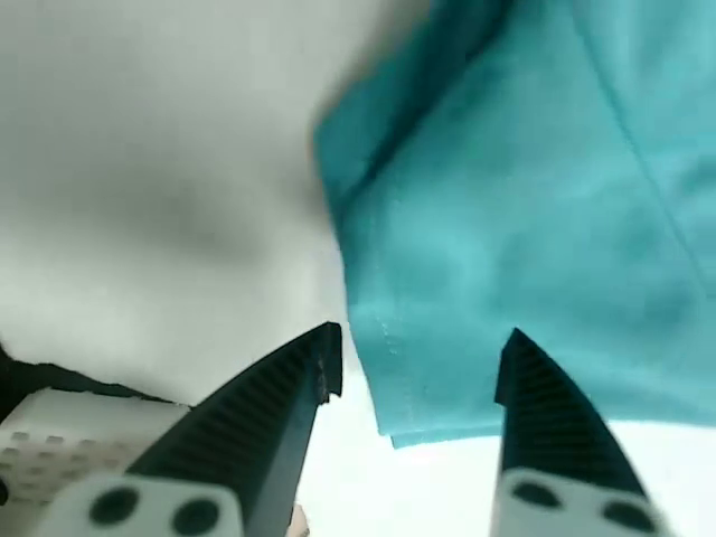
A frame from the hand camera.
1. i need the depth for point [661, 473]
174 millimeters
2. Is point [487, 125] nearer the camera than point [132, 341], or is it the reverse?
Point [487, 125]
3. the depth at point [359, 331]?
148 millimeters
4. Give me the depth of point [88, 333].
153 millimeters
